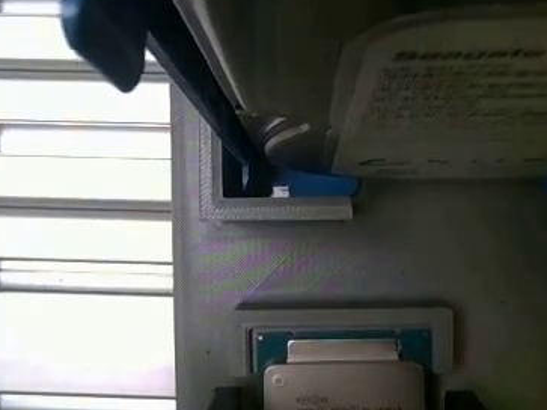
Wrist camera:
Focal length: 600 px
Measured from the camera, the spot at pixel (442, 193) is 16.1cm away.
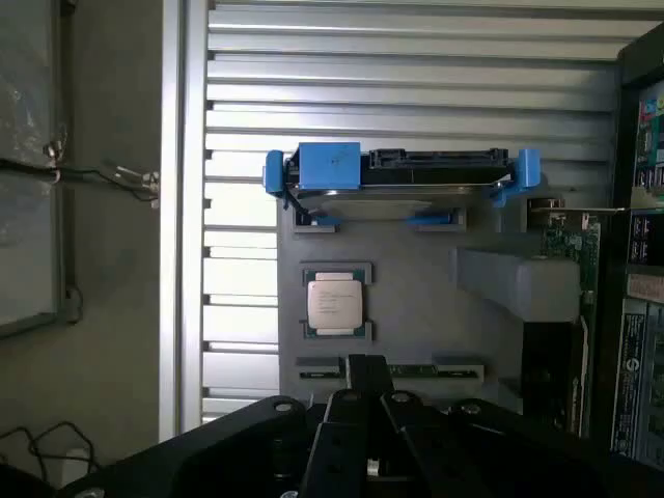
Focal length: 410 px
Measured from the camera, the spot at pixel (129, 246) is 115.3cm away.
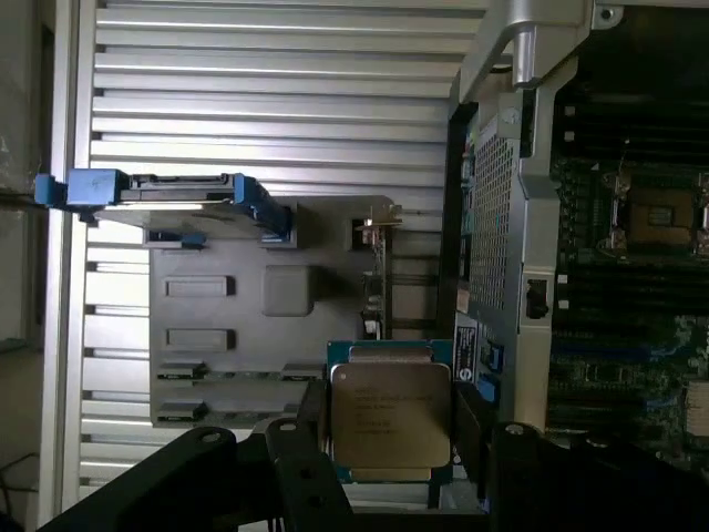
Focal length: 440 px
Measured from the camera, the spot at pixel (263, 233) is 34.9cm away.
